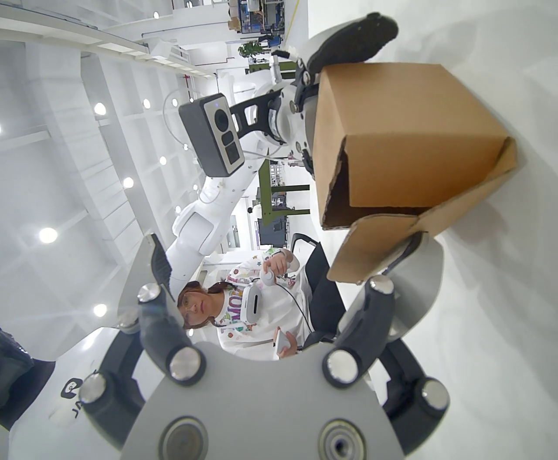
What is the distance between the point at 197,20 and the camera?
15.485 feet

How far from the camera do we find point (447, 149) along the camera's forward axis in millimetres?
85

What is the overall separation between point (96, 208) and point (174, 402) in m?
5.604

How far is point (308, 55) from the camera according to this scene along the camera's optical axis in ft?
0.417

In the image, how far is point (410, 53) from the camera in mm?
153

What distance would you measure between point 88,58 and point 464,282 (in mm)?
6704

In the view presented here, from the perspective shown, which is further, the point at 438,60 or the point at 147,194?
the point at 147,194

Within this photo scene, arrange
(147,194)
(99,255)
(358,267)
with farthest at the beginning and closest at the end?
1. (147,194)
2. (99,255)
3. (358,267)

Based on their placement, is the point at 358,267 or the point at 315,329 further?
the point at 315,329

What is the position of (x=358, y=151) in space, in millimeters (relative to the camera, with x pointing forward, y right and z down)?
(89, 37, -29)

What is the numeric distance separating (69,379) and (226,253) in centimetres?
639.7

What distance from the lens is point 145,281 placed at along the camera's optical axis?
0.085 metres

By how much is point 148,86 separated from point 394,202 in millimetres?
7394

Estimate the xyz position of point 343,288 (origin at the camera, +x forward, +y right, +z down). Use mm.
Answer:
(411, 139, 141)

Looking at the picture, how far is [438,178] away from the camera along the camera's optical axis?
0.095 meters

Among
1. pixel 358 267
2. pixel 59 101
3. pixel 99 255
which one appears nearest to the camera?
pixel 358 267

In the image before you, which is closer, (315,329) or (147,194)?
(315,329)

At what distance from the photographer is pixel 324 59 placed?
12.5cm

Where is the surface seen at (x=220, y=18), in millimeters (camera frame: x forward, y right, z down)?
(4725, -1282, -4817)

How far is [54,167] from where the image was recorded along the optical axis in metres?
3.658

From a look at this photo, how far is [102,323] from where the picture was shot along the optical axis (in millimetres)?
4082

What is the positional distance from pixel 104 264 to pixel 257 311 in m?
5.122

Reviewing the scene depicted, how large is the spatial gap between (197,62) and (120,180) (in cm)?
453.0
